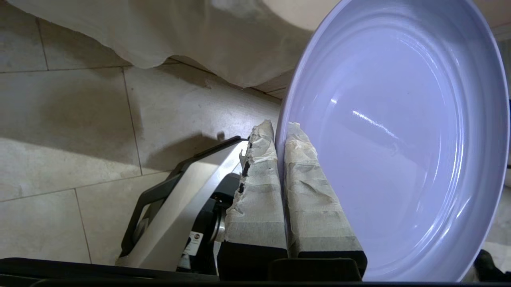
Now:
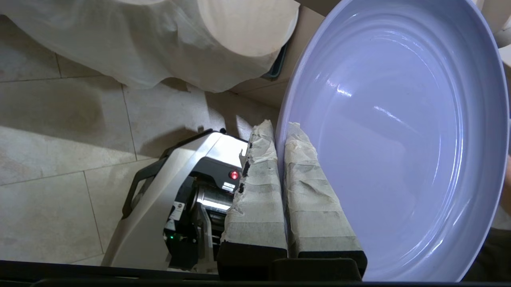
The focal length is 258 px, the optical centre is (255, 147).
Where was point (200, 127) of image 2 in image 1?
[220, 134]
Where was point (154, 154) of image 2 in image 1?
[164, 167]
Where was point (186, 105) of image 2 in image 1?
[204, 106]
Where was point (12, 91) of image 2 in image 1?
out of view
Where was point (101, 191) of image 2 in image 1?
[97, 213]
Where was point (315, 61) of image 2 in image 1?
moved
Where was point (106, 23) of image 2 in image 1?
out of view
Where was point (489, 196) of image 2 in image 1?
moved
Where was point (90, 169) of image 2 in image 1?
[84, 185]
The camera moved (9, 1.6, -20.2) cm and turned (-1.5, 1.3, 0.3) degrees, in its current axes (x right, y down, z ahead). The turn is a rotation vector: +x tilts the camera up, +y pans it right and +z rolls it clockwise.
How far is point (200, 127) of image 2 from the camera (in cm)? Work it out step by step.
In image 1: (220, 134)
Lens distortion: small
Without the rotation = (220, 134) rotated by (1.5, -1.3, -0.3) degrees = (214, 127)
Shift in x = 214 - 200 = 14 px
Pixels from centre = 214 - 255 = -41 px
Depth = (focal length * move right - pixels from centre * move ahead) / shift = (258 * 9 - (-41) * (-20.2)) / 14 = (2322 - 828.2) / 14 = 1493.8 / 14 = 106.7 cm
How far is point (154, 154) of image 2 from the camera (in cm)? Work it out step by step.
In image 1: (164, 167)
Lens distortion: small
Without the rotation = (164, 167) rotated by (1.5, -1.3, -0.3) degrees = (158, 161)
Shift in y = 161 - 154 = 7 px, too small to triangulate
Depth: about 100.4 cm
